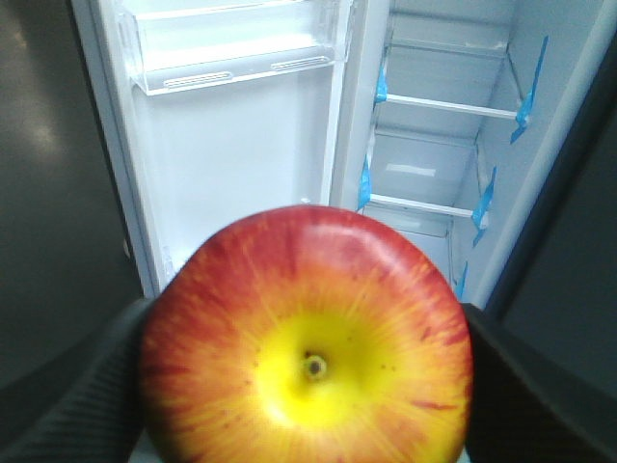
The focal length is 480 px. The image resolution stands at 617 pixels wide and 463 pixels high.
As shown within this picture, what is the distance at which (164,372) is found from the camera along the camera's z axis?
0.292 ft

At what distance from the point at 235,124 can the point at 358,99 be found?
0.815ft

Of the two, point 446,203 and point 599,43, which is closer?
point 599,43

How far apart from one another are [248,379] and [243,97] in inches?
24.80

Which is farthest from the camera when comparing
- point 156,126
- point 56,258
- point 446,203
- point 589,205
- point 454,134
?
point 56,258

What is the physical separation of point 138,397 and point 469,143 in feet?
4.513

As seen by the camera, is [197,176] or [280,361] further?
[197,176]

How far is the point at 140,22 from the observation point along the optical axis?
1.709 ft

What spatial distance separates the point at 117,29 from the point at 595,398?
55.6 centimetres

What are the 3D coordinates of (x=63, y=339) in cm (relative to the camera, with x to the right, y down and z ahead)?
(-77.7, 39.2, 153.3)

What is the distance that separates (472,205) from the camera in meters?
1.236

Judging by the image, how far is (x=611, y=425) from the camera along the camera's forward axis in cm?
6.8

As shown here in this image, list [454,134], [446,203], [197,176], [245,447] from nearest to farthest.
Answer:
[245,447] → [197,176] → [454,134] → [446,203]

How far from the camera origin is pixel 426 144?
138.6 cm

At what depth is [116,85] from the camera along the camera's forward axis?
555 millimetres

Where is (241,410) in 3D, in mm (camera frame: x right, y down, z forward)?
(-12, 35, 86)

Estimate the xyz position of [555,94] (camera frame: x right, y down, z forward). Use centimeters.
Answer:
(42.5, -20.9, 81.8)

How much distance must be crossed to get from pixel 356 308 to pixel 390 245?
1.6cm

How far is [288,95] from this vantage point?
2.353 ft

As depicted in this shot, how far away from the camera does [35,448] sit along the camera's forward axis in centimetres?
6.2

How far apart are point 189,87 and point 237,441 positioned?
51.9cm

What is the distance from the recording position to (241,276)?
0.093 metres

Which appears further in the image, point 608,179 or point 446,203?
point 446,203
